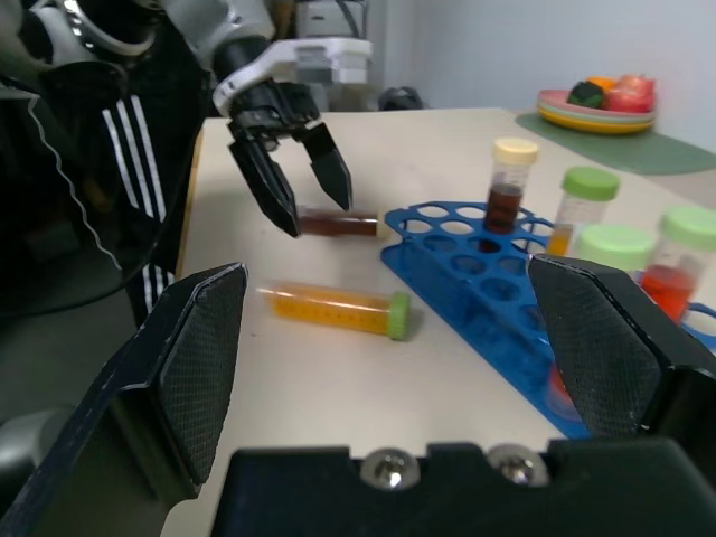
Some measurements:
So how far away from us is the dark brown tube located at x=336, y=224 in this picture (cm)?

Somewhere near 43.3 centimetres.

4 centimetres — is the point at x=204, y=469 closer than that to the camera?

No.

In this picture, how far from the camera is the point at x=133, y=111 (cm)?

Roughly 80.9 centimetres from the viewpoint.

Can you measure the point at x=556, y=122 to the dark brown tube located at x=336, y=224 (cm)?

About 54.6 centimetres apart.

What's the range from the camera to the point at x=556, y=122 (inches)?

It's about 30.4 inches away.

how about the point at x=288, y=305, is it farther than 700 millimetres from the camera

No.

